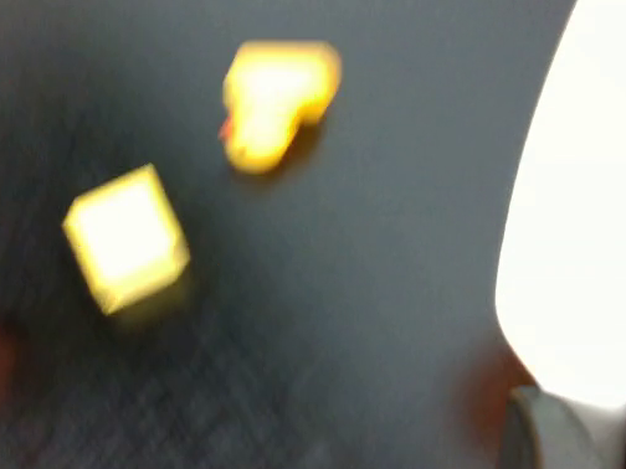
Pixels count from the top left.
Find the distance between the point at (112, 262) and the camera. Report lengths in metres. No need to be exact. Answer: 0.33 m
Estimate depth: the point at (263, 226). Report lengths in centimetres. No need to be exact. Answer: 36 cm
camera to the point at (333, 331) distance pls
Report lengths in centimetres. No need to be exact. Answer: 35 cm
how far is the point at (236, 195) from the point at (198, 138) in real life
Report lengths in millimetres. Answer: 36 mm
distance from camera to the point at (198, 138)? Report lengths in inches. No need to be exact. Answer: 15 in
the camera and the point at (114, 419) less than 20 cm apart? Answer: no
